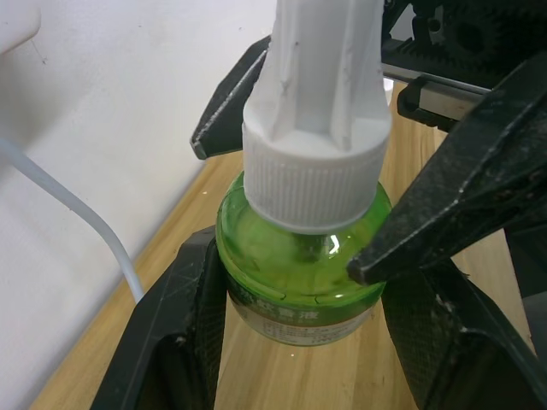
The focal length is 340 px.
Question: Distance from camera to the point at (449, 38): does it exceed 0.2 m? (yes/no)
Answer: no

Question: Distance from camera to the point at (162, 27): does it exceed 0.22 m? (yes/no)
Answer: yes

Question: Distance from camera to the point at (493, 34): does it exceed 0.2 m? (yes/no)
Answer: no

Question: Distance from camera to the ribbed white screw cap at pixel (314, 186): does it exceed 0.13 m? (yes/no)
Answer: no

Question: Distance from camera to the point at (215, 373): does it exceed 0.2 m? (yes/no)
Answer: no

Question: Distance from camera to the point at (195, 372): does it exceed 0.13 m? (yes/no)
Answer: no

